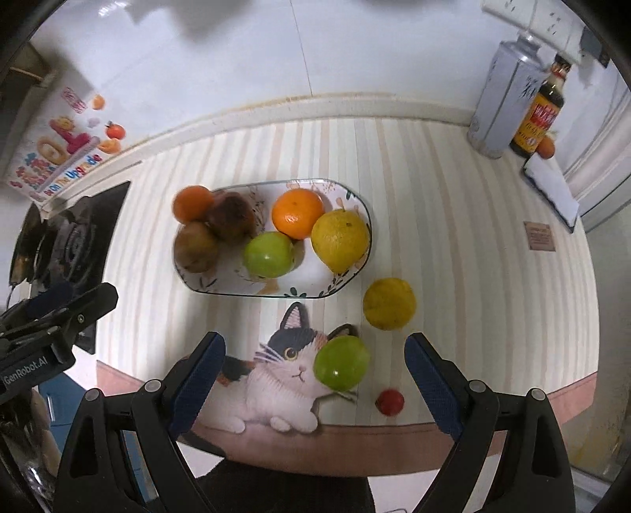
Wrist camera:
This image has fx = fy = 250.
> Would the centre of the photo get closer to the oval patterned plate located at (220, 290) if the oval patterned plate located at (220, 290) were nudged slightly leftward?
no
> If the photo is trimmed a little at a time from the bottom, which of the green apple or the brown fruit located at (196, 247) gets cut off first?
the green apple
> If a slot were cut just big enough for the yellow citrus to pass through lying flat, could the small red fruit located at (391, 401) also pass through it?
yes
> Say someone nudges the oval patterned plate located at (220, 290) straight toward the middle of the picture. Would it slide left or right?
right
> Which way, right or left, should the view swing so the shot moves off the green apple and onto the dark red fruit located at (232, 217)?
left
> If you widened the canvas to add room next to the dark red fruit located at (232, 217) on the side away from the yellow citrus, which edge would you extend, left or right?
left
